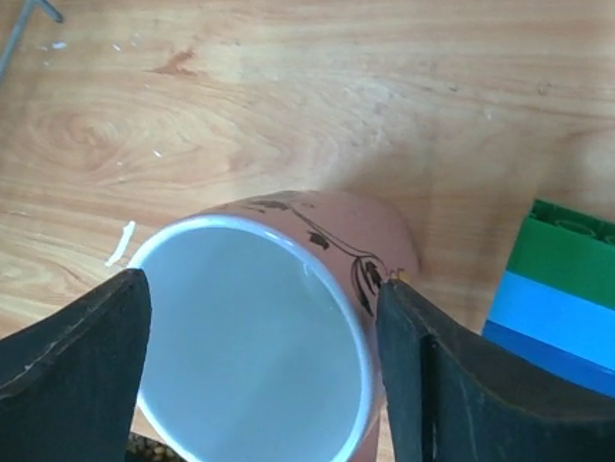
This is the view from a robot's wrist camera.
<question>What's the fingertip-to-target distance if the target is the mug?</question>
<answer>57 millimetres.</answer>
